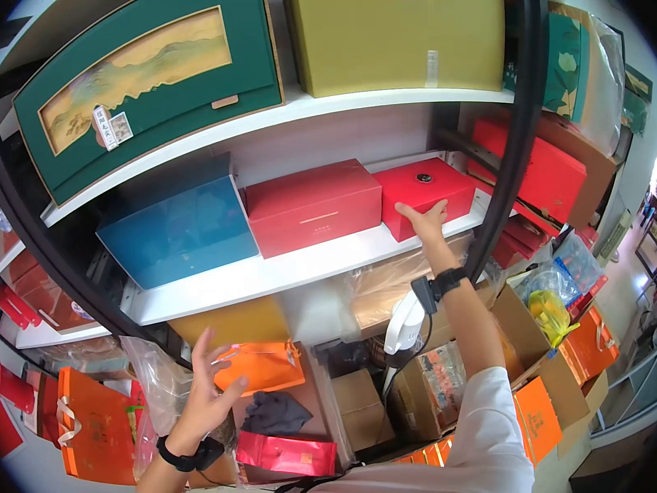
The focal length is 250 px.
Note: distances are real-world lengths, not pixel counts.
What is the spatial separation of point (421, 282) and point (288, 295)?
1.563 feet

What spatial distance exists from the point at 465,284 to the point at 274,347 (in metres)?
0.360

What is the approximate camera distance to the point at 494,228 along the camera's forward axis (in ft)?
1.904

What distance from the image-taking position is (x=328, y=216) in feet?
1.773

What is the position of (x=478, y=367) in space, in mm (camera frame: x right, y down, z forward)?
(234, 188, 308)

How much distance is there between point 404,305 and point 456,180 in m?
0.333

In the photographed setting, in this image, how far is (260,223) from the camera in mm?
509

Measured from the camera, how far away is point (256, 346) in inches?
17.73

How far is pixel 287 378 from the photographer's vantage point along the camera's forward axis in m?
0.499

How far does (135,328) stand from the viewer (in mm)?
471

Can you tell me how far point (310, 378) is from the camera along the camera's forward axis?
1.805ft

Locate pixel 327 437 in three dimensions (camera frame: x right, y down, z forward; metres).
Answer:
(0.001, 0.417, 0.434)

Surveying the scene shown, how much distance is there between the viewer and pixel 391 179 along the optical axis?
56.1 cm

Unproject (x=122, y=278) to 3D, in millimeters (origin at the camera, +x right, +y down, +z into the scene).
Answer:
(-599, 96, 548)

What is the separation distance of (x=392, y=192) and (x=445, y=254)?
0.642 feet

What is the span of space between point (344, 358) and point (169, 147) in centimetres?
123.7

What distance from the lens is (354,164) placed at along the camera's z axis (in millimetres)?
598

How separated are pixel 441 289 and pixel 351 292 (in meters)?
0.253
